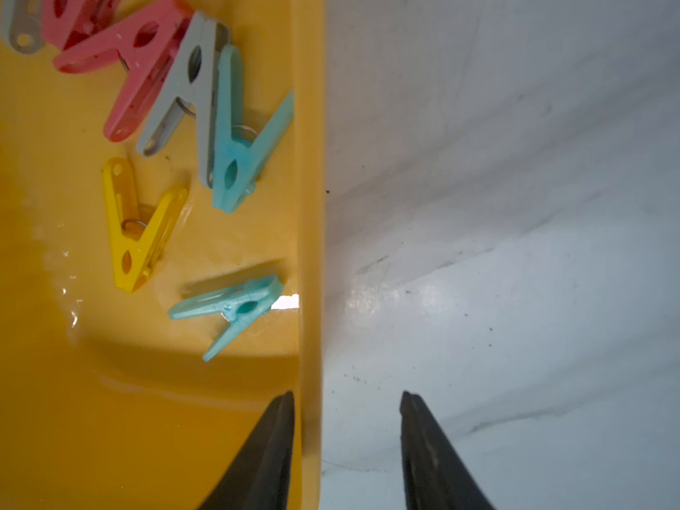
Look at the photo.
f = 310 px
[request] If a banner gradually covered the image from the top down, which of the grey clip at column 191, row 80 or the teal clothespin at column 245, row 301 would be hidden first?
[reply] the grey clip
[request] If detections are sorted by top-left-origin y in descending order, which comes first, the grey clip at column 191, row 80 or the yellow clothespin at column 139, row 239?
[reply] the yellow clothespin
[request] If the goal is to get the yellow clothespin at column 139, row 239 farther from the photo's vertical midline, should I tap its right or left side?
[reply] right
[request] With the camera's leftward direction counted as positive, is the sideways correction the gripper needs to line up with the yellow clothespin at column 139, row 239 negative or positive?
[reply] positive
[request] The grey clip at column 191, row 80 would linger in the frame longest under a pan in which direction, left or right?
[reply] left
